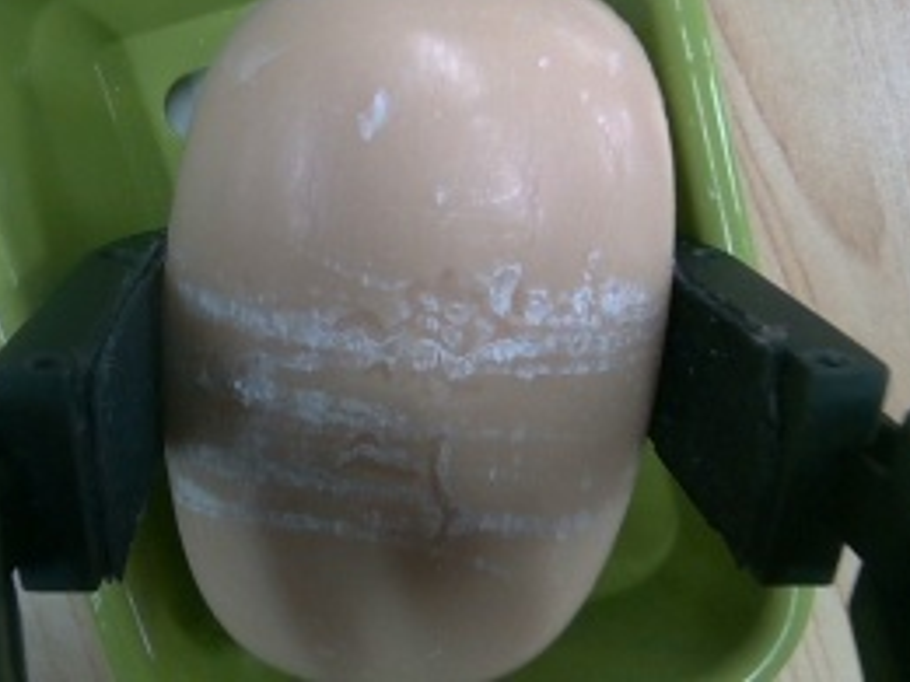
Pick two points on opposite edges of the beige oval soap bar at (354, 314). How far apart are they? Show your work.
Real size ≈ 5.6 cm
Edges: (166, 314), (663, 314)
Size in pixels = 663 - 166 = 497 px
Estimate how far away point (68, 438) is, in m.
0.068
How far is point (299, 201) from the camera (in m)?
0.077
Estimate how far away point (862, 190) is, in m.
0.131
